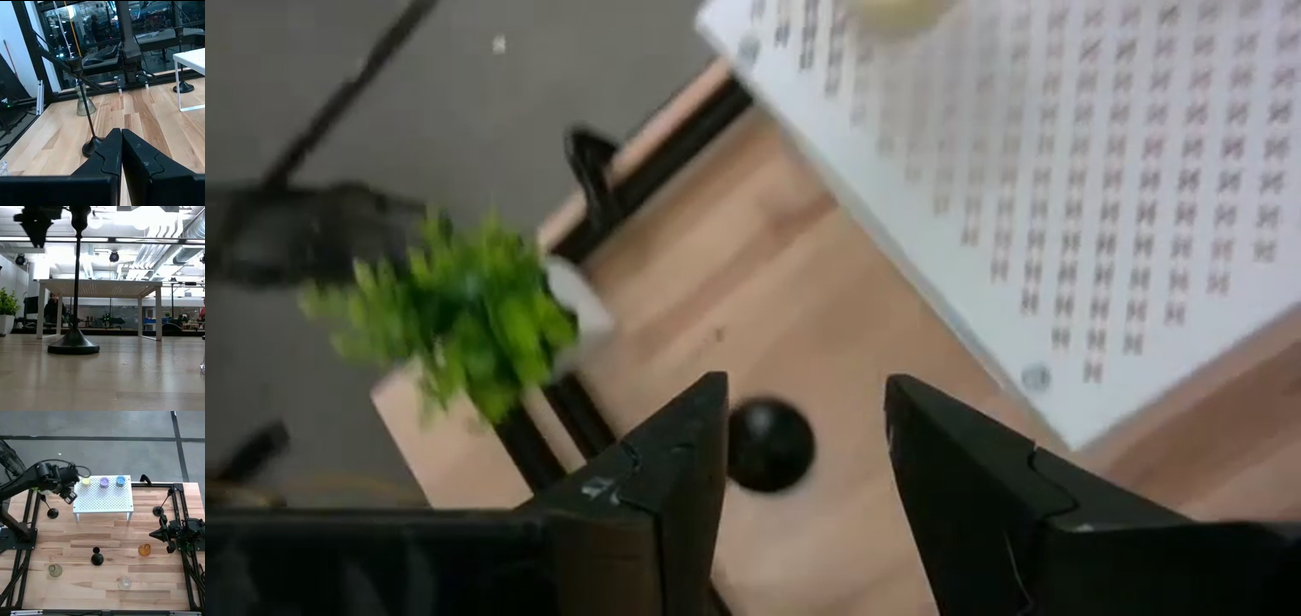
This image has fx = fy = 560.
[request] Estimate how much forward motion is left before the fingertips come level with the small green potted plant @ (x=462, y=317). In inches, please. Tell me briefly.
[reply] 7.1 inches forward.
[request] Estimate the left/right move needed to align the gripper with the small green potted plant @ (x=462, y=317). In inches, please. Tell me briefly.
[reply] 6.6 inches to the left or so.
